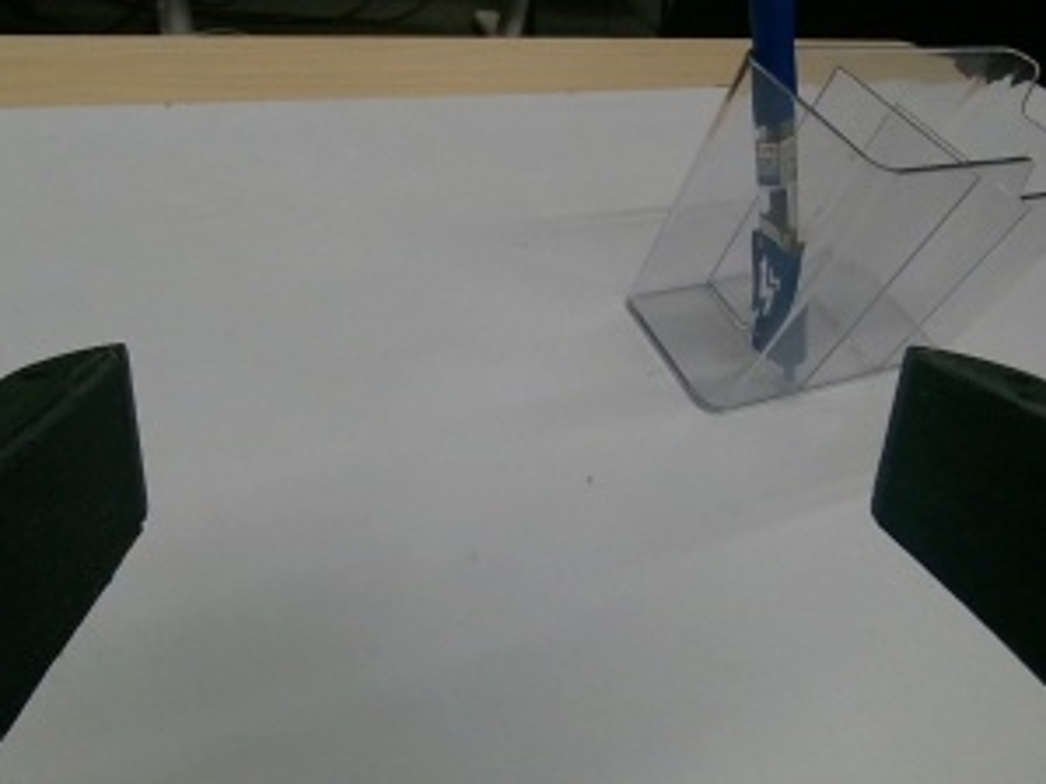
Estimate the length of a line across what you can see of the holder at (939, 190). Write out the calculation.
True span ~ 16.3 cm
Edge pixels: (648, 334), (1038, 74)
Span in the image = sqrt((1038 - 648)**2 + (334 - 74)**2) = 469 px
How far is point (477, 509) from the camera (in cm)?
22.0
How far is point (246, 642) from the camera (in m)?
0.18
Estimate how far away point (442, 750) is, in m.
0.17
